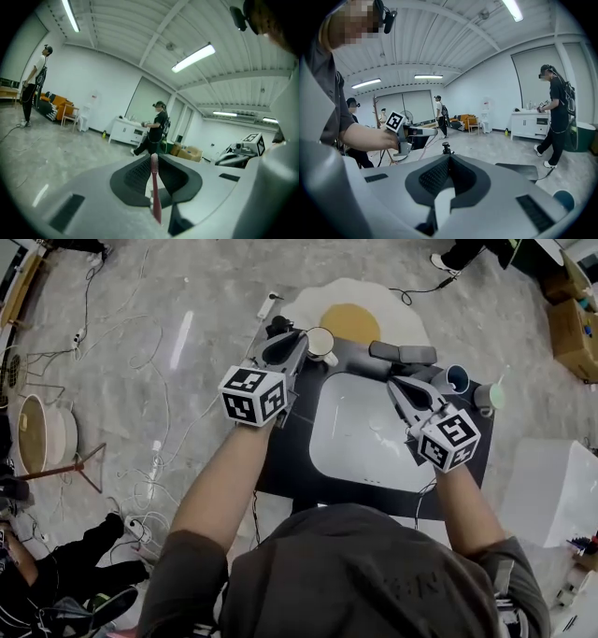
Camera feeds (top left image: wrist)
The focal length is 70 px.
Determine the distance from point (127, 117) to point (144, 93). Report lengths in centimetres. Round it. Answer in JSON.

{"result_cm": 119}

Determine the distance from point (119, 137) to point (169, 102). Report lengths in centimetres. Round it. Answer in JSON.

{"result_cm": 255}

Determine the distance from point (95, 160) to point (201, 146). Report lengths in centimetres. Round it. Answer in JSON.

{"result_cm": 558}

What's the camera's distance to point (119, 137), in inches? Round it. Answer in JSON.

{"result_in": 78}

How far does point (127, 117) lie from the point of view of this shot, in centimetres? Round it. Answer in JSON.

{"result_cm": 258}

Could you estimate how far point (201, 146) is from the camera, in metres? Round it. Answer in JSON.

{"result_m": 4.19}

